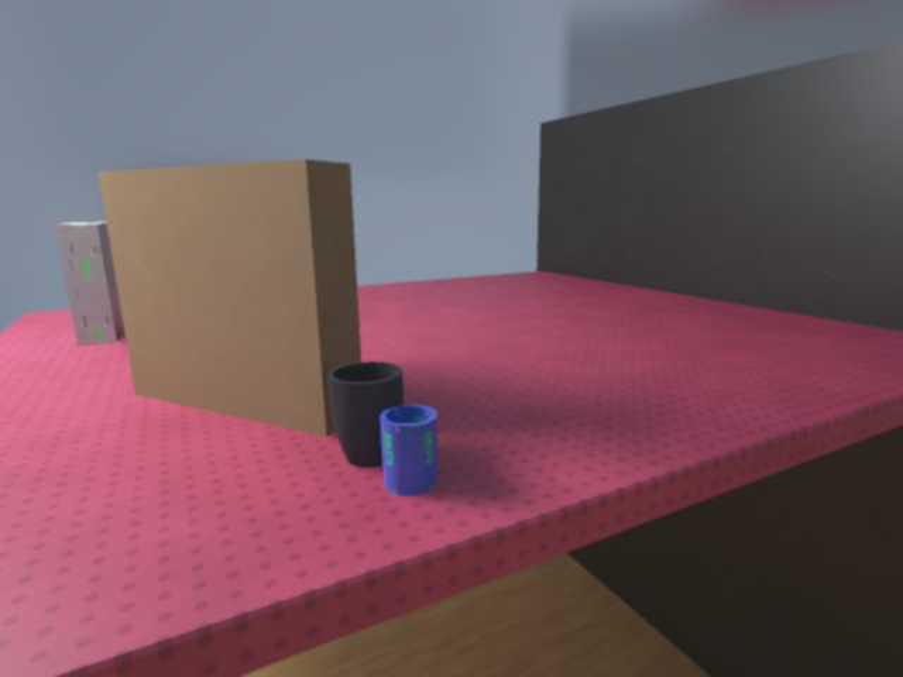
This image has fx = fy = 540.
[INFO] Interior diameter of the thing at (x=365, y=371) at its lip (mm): 42 mm
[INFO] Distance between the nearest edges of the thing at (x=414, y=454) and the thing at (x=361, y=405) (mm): 6 mm
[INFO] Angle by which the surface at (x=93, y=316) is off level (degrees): 90°
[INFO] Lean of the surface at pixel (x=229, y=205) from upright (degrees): 0°
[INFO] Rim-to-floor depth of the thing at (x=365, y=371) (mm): 53 mm
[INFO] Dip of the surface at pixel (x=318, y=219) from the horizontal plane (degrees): 90°
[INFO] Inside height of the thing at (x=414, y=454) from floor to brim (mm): 39 mm
